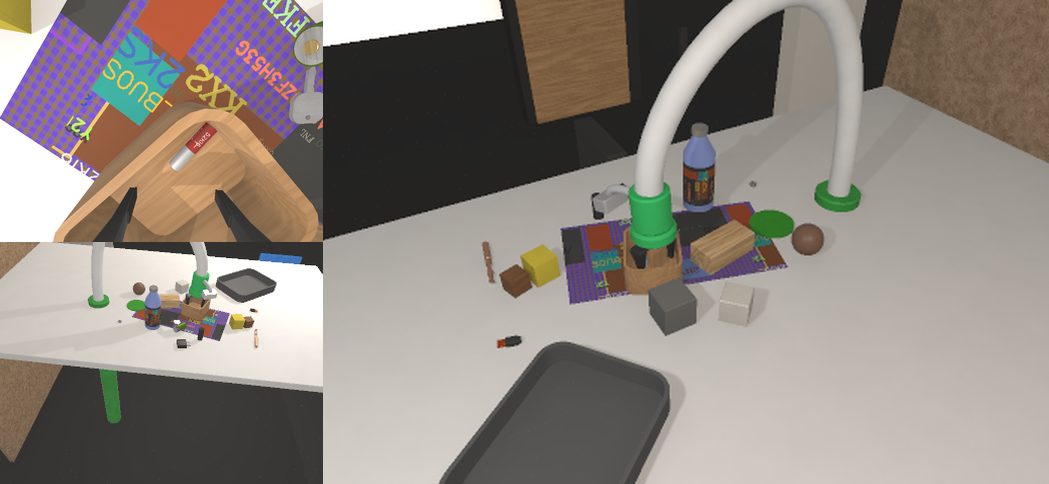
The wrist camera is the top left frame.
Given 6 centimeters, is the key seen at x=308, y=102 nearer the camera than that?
no

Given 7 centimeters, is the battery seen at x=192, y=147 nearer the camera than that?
no

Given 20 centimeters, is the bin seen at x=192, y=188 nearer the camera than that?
yes

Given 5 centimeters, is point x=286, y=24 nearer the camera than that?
no

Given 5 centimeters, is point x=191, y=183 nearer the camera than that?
no

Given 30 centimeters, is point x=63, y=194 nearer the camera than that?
yes

